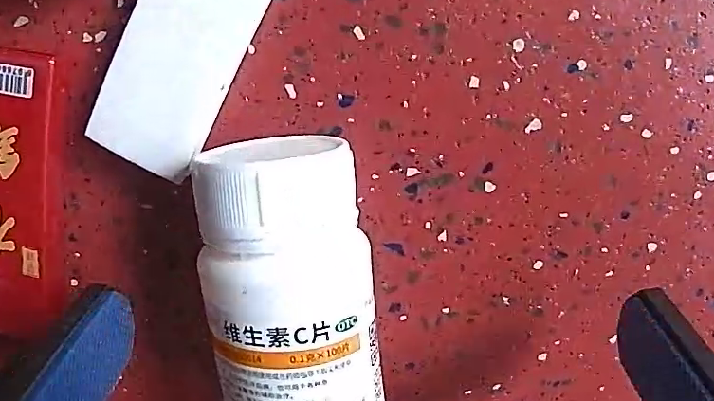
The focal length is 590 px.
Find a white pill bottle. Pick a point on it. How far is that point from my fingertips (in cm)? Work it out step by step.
Where the fingertips would meet: pixel (376, 282), depth ≈ 12.9 cm
White pill bottle: pixel (283, 263), depth ≈ 9.3 cm
Ahead = object depth - fingertip depth = 9.3 - 12.9 = -3.6 cm
Right of the fingertips ≈ -1.5 cm
Down from the fingertips ≈ -1.3 cm
Distance = sqrt(ahead^2 + right^2 + down^2) = sqrt((-3.6)^2 + (-1.5)^2 + (-1.3)^2) = 4.1 cm
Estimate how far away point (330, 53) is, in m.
0.118
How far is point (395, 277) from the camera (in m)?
0.125
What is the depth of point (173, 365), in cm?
12.7
